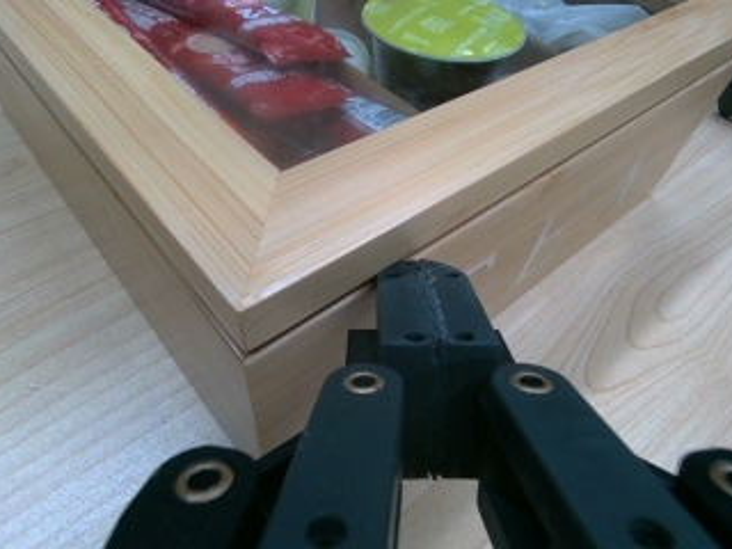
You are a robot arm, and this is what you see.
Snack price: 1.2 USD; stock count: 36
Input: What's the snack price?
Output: 1.2 USD
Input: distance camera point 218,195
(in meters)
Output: Looks like 0.086 metres.
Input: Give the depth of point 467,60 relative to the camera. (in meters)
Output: Point 467,60 sits about 0.146 metres away.
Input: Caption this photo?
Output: Robot gripper at a wooden box
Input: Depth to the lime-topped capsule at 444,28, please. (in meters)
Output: Somewhere near 0.157 metres.
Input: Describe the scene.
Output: A black gripper with its jaws closed is at the side of a wooden box, near one corner. Through the clear top of the box, red packets and a dark container with a lime-green lid can be seen, along with some pale plastic.
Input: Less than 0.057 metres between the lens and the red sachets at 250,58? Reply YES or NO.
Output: NO
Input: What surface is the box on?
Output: It is on a light surface with a wood-grain pattern.
